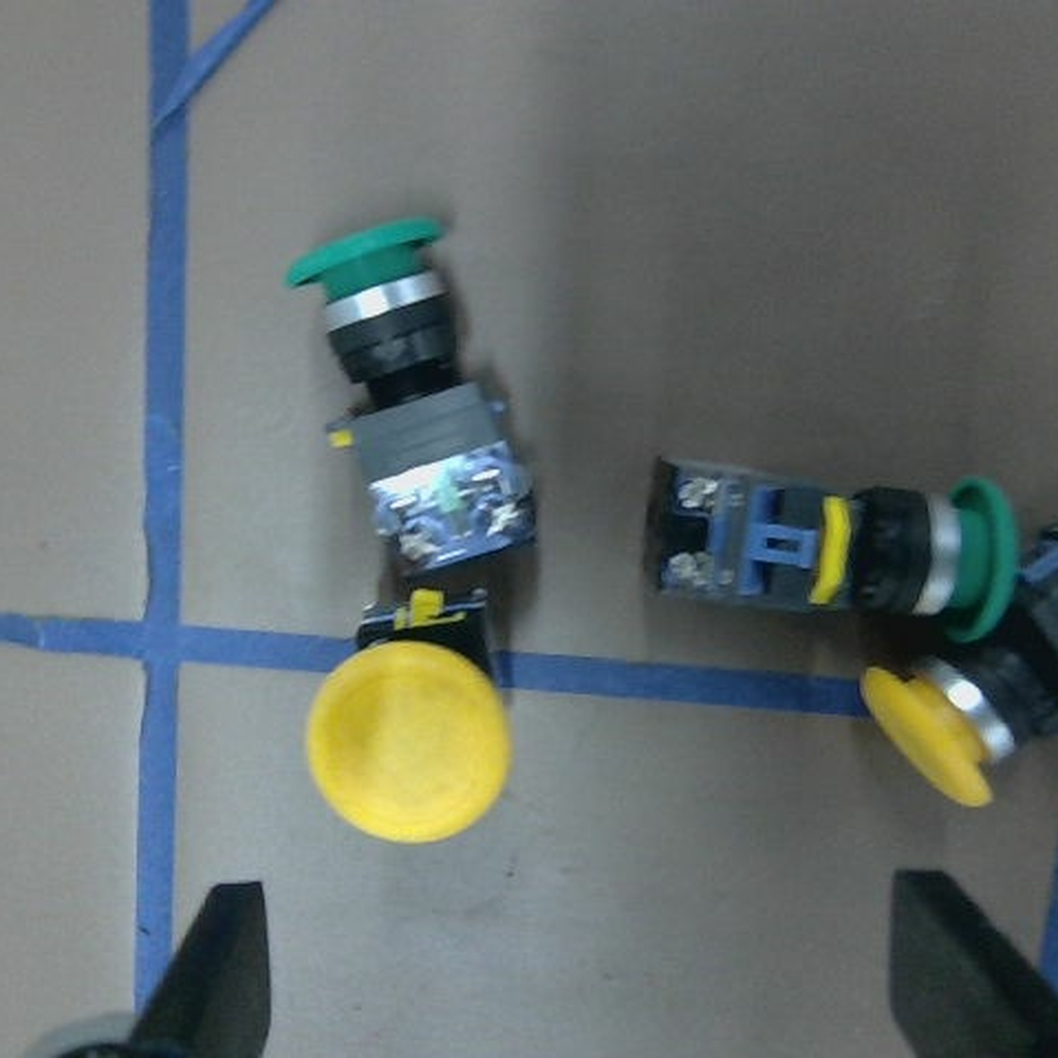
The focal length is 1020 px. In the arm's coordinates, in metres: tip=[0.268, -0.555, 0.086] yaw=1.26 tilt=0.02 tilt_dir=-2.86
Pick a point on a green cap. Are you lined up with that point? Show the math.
Green cap: pixel (380, 254)
Going straight down, the gripper lands at: (545, 712)
Error right in the picture ≈ -0.035 m
Error up in the picture ≈ 0.112 m
Picture right, in the arm's axes = (cos(yaw), sin(yaw)) = (cos(1.26), sin(1.26)) = (0.306, 0.952)
Picture up, in the arm's axes = (-sin(yaw), cos(yaw)) = (-0.952, 0.306)
Move = error right × picture right + error up × picture up = -0.035 × (0.306, 0.952) + 0.112 × (-0.952, 0.306) = (-0.117, 0.001) m
New position = tip + move = (0.268, -0.555) + (-0.117, 0.001) = (0.151, -0.554) m
Length of the move = √((-0.117)² + 0.001²) = 0.117 m
Lined up (within 0.02 m)? 0.117 ≥ 0.02, so no
